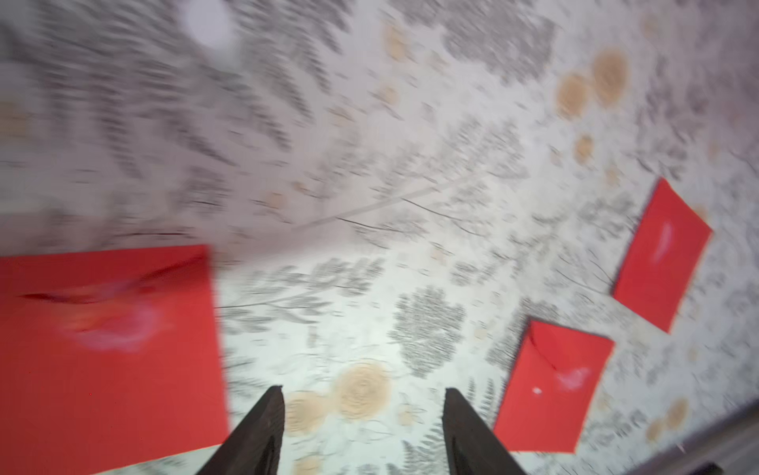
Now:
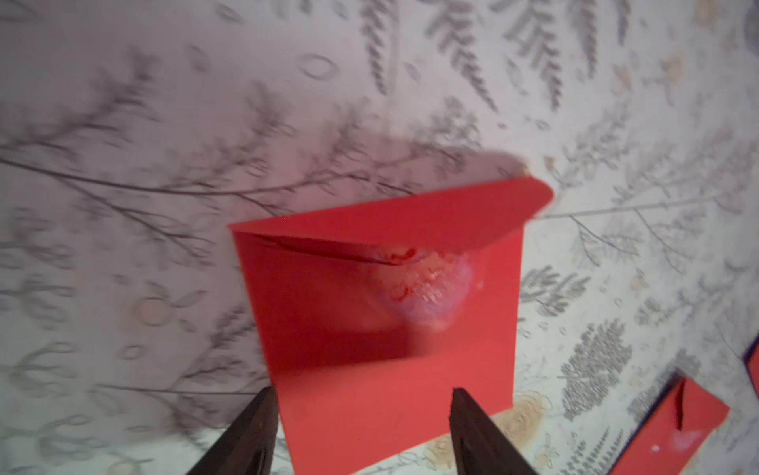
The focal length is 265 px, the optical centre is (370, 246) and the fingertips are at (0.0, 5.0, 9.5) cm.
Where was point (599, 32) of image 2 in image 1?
[302, 93]
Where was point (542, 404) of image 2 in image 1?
[383, 368]
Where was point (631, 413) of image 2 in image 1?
[493, 363]
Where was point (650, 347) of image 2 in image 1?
[483, 302]
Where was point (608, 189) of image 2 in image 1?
[367, 191]
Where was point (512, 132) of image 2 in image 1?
[256, 174]
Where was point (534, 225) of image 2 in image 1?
[306, 231]
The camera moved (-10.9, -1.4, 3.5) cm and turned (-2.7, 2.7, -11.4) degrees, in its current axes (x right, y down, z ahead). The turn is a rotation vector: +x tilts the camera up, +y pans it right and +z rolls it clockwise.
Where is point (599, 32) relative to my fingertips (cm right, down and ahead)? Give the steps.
Same point in image 1: (302, 93)
Lens distortion: small
Without the rotation = (302, 93) rotated by (2.7, -2.7, 11.4) degrees = (321, 62)
Shift in x = 321 - 599 = -278 px
Pixels from centre = 321 - 370 = -49 px
Depth = (focal length * move right - pixels from centre * move ahead) / shift = (265 * (-10.9) - (-49) * 3.5) / (-278) = (-2888.5 - (-171.5)) / (-278) = -2717 / (-278) = 9.8 cm
Right of the camera: about 8.5 cm
Down from the camera: about -7.4 cm
From the fingertips = (right, down, depth) - fingertips = (8.5, -7.4, 9.8) - (0.0, 5.0, 9.5) = (8.5, -12.4, 0.3) cm
Would the fingertips close on that exact spot? no
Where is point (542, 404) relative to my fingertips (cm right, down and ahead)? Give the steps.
Same point in image 1: (383, 368)
Lens distortion: small
Without the rotation = (383, 368) rotated by (2.7, -2.7, 11.4) degrees = (348, 352)
Shift in x = 348 - 542 = -194 px
Pixels from centre = 348 - 370 = -22 px
Depth = (focal length * move right - pixels from centre * move ahead) / shift = (265 * (-10.9) - (-22) * 3.5) / (-194) = (-2888.5 - (-77)) / (-194) = -2811.5 / (-194) = 14.5 cm
Right of the camera: about 9.5 cm
Down from the camera: about 8.1 cm
From the fingertips = (right, down, depth) - fingertips = (9.5, 8.1, 14.5) - (0.0, 5.0, 9.5) = (9.5, 3.1, 5.0) cm
Would the fingertips close on that exact spot? no
